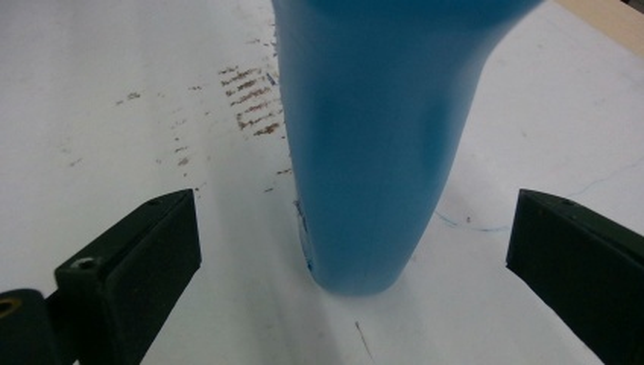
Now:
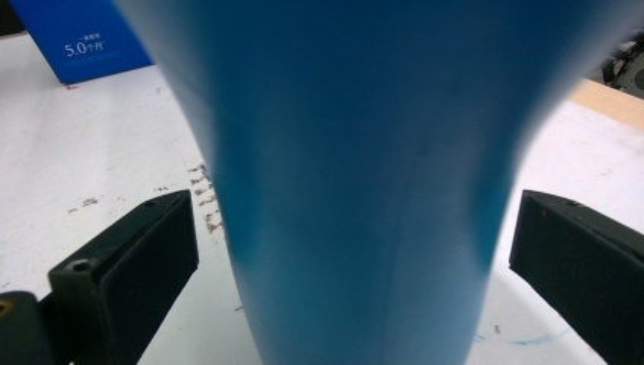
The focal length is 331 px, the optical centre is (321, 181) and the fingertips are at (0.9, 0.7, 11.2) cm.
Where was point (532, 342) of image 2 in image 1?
[492, 230]
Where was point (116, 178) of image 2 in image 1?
[153, 75]
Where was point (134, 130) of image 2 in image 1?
[162, 28]
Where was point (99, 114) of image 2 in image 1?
[126, 9]
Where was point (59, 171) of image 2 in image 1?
[100, 65]
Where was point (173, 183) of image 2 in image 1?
[206, 83]
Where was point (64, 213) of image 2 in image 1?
[113, 104]
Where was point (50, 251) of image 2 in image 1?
[108, 136]
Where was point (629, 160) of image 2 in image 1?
[625, 92]
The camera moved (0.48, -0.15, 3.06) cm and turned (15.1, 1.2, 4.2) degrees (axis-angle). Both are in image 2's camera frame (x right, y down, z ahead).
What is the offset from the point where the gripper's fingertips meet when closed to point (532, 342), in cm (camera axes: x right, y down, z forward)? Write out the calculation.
In image 1: (492, 230)
Lens distortion: small
Corrected for the turn = (492, 230) rotated by (-15.1, -1.2, -4.2) degrees = (502, 310)
Parallax in y = 310 - 342 = -32 px
Pixels from centre = 310 - 181 = 129 px
Depth = (focal length × move down - pixels from centre × move ahead) / parallax = (331 × (-0.15) - 129 × 3.06) / (-32) = (-49.65 - 394.74) / (-32) = -444.39 / (-32) = 13.9 cm
Right of the camera = (x - centre x) × depth / focal length = (532 - 321) × 13.9 / 331 = 8.9 cm
Down from the camera = (y - centre y) × depth / focal length = (342 - 181) × 13.9 / 331 = 6.8 cm
From the fingertips = (right, down, depth) - fingertips = (8.9, 6.8, 13.9) - (0.9, 0.7, 11.2) = (8.0, 6.1, 2.7) cm
If I closed now, would that point be between the fingertips? no
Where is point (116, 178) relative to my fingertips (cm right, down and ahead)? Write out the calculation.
In image 1: (153, 75)
Lens distortion: small
Corrected for the turn = (153, 75) rotated by (-15.1, -1.2, -4.2) degrees = (148, 177)
Parallax in x = 148 - 116 = 32 px
Pixels from centre = 148 - 321 = -173 px
Depth = (focal length × move right - pixels from centre × move ahead) / parallax = (331 × 0.48 - (-173) × 3.06) / 32 = (158.88 - (-529.38)) / 32 = 688.26 / 32 = 21.5 cm
Right of the camera = (x - centre x) × depth / focal length = (116 - 321) × 21.5 / 331 = -13.3 cm
Down from the camera = (y - centre y) × depth / focal length = (178 - 181) × 21.5 / 331 = -0.2 cm
From the fingertips = (right, down, depth) - fingertips = (-13.3, -0.2, 21.5) - (0.9, 0.7, 11.2) = (-14.2, -0.9, 10.3) cm
If I closed now, would that point be between the fingertips? no
